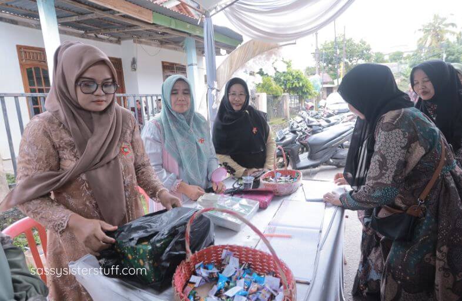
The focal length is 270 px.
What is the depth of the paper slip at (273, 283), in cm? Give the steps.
Edge pixels: (265, 283), (280, 283)
Physical span ≈ 5.3 cm
Apparent span = 280 - 265 = 15 px
Distance = focal length × physical span / apparent span = 270 × 5.3 / 15 = 95.4 cm
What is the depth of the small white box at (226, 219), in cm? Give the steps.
Edge pixels: (196, 202), (254, 214)
Physical span ≈ 34.3 cm
Apparent span = √((254 - 196)² + (214 - 202)²) = 59 px
Distance = focal length × physical span / apparent span = 270 × 34.3 / 59 = 157.0 cm
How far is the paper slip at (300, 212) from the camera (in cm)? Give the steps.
Edge pixels: (275, 213), (324, 217)
Physical span ≈ 28.2 cm
Apparent span = √((324 - 275)² + (217 - 213)²) = 49 px
Distance = focal length × physical span / apparent span = 270 × 28.2 / 49 = 155.4 cm
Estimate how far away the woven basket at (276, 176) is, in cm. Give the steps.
Edge pixels: (283, 149), (260, 188)
Physical span ≈ 30.7 cm
Apparent span = √((283 - 260)² + (188 - 149)²) = 45 px
Distance = focal length × physical span / apparent span = 270 × 30.7 / 45 = 184.2 cm
